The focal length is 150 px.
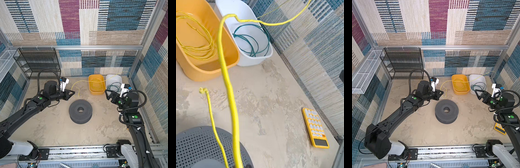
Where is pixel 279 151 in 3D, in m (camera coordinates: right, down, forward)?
(0.055, 0.186, 0.462)

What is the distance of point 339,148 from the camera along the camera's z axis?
0.662m

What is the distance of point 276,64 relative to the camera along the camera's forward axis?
66.1 cm

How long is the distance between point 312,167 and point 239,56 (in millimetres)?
406

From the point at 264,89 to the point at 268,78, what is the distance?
0.189 feet

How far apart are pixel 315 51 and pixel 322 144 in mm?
344

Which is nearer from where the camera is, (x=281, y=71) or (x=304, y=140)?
(x=304, y=140)

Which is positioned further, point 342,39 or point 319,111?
point 319,111

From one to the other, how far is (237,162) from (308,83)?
0.692 metres

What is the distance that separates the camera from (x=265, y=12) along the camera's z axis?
756 millimetres

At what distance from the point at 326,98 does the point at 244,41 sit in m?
0.422

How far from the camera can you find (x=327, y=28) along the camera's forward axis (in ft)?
2.042

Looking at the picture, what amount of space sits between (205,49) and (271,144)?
329 millimetres

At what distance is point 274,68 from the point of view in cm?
63.8

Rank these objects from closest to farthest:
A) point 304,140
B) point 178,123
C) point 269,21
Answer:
point 178,123, point 304,140, point 269,21

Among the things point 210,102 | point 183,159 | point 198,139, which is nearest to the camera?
point 183,159

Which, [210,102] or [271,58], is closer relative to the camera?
[210,102]

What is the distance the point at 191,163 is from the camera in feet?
0.818

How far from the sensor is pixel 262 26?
30.72 inches

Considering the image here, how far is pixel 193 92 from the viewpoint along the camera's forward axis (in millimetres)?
374

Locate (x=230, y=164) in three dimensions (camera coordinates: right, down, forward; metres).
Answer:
(-0.058, 0.144, 0.287)

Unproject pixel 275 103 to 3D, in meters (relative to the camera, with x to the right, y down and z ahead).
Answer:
(0.048, 0.063, 0.543)

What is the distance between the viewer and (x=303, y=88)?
29.29 inches
